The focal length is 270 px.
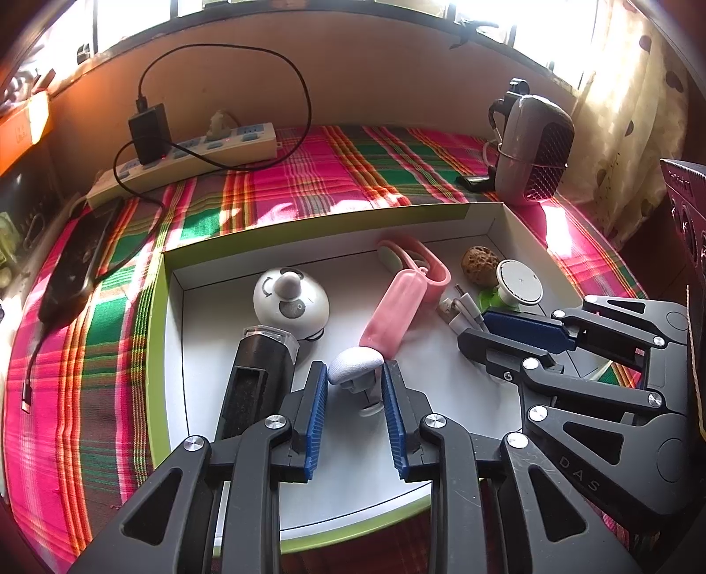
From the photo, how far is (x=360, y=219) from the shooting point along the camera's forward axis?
15.6 centimetres

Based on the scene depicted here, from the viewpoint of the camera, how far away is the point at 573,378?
77 millimetres

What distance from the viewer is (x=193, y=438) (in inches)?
2.56

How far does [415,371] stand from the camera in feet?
0.444

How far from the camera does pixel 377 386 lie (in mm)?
126

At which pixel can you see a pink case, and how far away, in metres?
[393, 309], 0.128 metres

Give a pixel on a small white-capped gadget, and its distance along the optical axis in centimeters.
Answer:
(353,367), 10.9 centimeters

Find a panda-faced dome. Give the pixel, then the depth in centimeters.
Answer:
(291,300), 12.8 centimeters

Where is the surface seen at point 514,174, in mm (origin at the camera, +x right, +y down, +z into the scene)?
(166, -129, 222)

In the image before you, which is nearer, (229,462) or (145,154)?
(229,462)

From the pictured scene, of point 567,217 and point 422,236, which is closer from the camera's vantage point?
point 422,236

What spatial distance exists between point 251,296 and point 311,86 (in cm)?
34.3

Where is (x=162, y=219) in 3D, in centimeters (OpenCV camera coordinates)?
(-17.4, -7.4, 19.7)

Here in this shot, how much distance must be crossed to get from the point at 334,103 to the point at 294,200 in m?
0.246

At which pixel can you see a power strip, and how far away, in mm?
(185,155), 230 mm

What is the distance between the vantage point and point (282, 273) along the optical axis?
0.461 ft

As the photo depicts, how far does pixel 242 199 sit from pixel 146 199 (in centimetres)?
12.9

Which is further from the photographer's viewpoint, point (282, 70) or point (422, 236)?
point (282, 70)

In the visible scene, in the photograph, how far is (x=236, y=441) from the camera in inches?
2.81

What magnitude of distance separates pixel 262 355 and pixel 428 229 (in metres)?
0.137

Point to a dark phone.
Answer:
(80, 261)

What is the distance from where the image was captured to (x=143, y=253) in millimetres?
171
